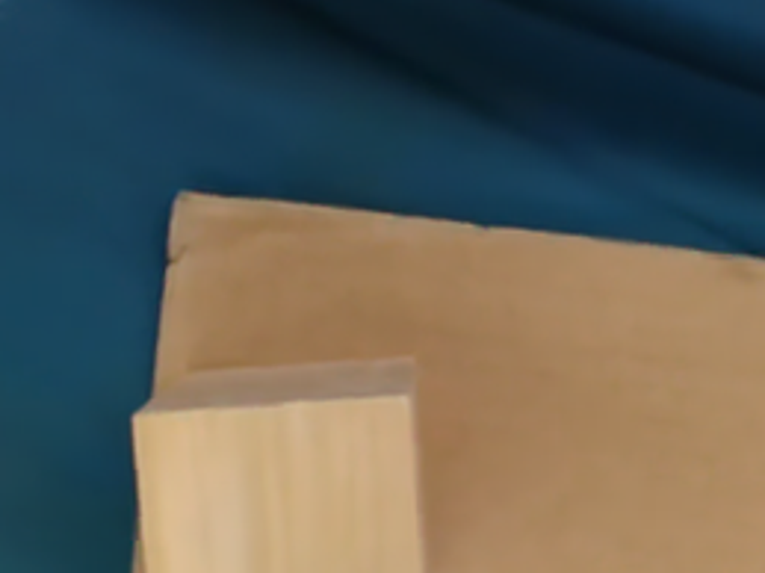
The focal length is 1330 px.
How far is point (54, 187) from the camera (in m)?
0.340
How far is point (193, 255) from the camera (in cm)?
33.8
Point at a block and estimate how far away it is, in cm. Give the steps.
Pixel: (279, 456)
Opposite edges: (141, 525), (418, 507)
Apparent size = √((418 - 141)² + (525 - 507)²) = 278 px
True size ≈ 5.9 cm
Distance = focal length × true size / apparent size = 1330 × 5.9 / 278 = 28.2 cm
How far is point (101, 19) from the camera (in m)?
0.336
